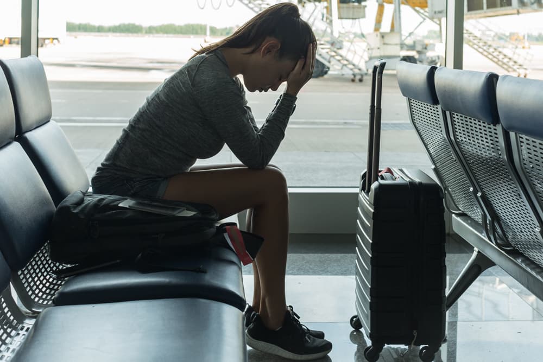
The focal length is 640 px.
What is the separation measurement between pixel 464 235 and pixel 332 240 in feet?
4.42

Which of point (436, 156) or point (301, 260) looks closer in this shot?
point (436, 156)

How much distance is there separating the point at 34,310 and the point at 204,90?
75 cm

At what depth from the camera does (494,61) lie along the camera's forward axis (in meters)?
3.53

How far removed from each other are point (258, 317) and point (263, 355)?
12 cm

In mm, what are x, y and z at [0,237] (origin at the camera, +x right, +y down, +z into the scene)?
(-624, 130, 1465)

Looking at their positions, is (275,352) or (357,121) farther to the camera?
(357,121)

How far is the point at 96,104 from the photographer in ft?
11.8

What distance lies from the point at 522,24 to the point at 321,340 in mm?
2294

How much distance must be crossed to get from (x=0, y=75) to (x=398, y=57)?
2393 millimetres

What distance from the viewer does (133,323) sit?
4.12ft

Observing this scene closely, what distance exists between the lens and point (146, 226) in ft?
5.48

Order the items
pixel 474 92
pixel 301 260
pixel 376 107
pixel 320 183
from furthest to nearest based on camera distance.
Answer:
pixel 320 183 > pixel 301 260 > pixel 376 107 > pixel 474 92

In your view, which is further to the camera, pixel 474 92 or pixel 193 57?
pixel 193 57

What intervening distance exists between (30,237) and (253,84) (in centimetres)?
83

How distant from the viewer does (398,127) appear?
3.82 meters

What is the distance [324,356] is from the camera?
2062mm

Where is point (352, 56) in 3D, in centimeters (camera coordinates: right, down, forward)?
(44, -67, 344)

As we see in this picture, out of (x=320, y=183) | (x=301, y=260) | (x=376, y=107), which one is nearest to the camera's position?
(x=376, y=107)

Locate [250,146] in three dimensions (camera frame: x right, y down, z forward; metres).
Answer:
(-0.06, -0.10, 1.87)

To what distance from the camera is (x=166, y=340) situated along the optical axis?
1.17 m

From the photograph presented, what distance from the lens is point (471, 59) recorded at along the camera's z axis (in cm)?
347

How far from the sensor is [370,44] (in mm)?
3453
